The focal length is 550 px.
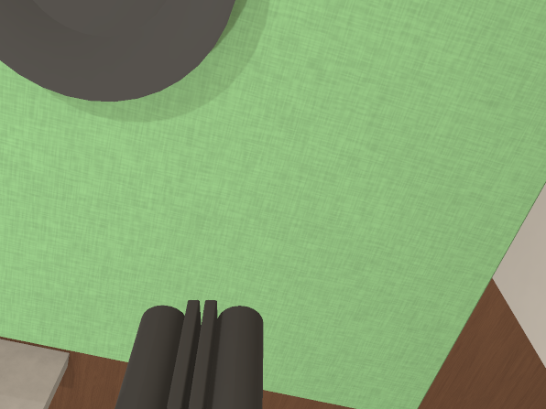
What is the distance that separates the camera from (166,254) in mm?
399

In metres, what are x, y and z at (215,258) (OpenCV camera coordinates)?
(-0.042, 0.039, 0.400)

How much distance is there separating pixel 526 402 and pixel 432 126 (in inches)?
69.16

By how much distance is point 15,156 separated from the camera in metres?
0.363

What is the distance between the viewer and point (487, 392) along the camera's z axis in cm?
177.1

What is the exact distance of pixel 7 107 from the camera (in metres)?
0.348

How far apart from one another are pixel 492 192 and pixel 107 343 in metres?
0.312

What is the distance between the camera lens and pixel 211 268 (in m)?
0.404

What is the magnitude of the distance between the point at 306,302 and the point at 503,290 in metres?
0.433

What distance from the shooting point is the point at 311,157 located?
363 mm

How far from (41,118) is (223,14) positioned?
0.454ft

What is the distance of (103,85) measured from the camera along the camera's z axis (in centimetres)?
32.6

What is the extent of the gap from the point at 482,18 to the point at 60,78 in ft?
0.819

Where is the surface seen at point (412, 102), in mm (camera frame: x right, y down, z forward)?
(88, -64, 345)

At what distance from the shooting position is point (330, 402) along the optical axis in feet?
1.536

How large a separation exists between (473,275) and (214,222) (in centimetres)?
19.4

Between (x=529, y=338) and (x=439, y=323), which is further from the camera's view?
(x=529, y=338)

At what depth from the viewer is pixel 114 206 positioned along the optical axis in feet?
1.248

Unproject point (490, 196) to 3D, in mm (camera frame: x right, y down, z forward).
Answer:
(149, -6, 375)
